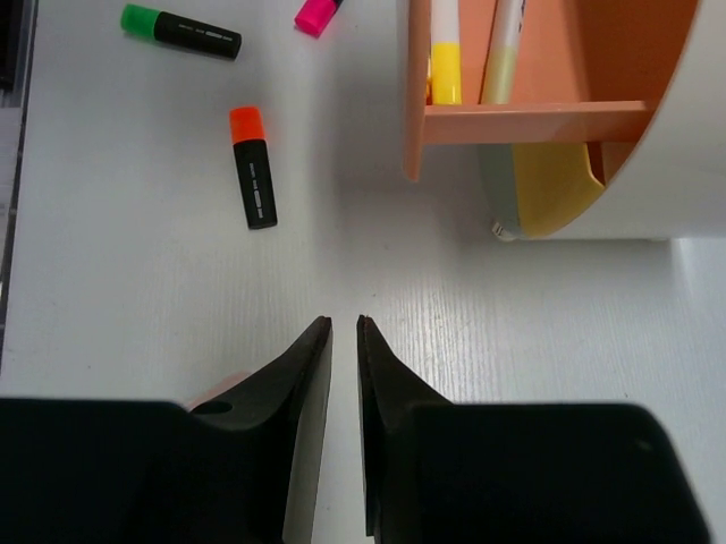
The camera's distance to the pink highlighter located at (313, 25) comes out to 15.6 in.
The horizontal offset in the image from the tool tip to the orange-red highlighter located at (245, 119) is 3.7 in to the left.
The side-to-side move that centers the gripper on the pink highlighter located at (313, 25) is 1.6 in to the left.
The approach-axis offset between the TCP and the orange-red highlighter located at (245, 119) is 10.0 in.
